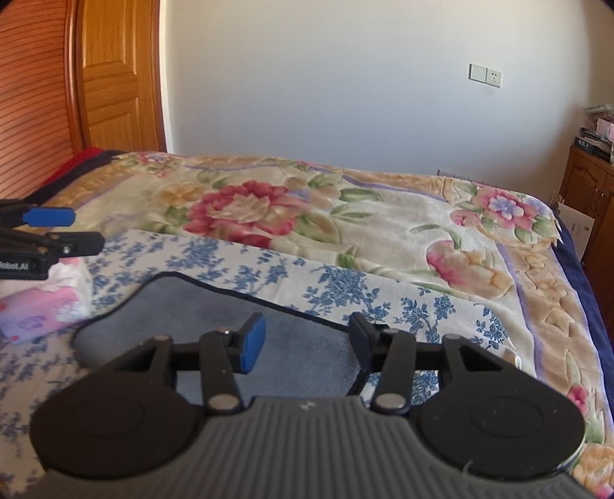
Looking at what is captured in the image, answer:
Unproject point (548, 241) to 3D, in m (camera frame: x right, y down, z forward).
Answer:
(0.576, -0.023, 0.498)

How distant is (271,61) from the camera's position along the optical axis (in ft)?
4.279

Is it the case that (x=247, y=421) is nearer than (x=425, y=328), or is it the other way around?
(x=247, y=421)

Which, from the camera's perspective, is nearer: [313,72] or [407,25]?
[407,25]

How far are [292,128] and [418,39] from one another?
855 mm

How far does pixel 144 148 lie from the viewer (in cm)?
157.0

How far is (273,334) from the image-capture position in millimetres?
291

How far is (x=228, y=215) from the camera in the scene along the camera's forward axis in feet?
1.910

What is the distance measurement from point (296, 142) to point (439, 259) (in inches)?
51.00

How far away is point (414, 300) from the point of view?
345mm

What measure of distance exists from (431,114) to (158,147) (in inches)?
68.07

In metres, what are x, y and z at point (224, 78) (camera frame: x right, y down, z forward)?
(-0.501, -1.040, 1.427)

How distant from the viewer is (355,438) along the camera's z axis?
45 mm

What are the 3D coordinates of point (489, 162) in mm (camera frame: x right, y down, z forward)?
(954, -469, 1222)

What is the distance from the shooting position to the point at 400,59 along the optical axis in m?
1.113

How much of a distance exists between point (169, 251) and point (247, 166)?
43.9cm

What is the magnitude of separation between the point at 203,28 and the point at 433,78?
1.372 m

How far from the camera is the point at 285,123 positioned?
1.492 m

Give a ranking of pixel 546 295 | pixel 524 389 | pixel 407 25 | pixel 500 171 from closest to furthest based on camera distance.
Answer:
pixel 524 389 → pixel 546 295 → pixel 407 25 → pixel 500 171

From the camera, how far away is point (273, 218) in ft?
1.844

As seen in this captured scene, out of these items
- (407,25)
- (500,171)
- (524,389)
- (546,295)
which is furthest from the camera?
(500,171)

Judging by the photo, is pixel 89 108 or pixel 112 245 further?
pixel 89 108

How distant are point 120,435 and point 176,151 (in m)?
2.139
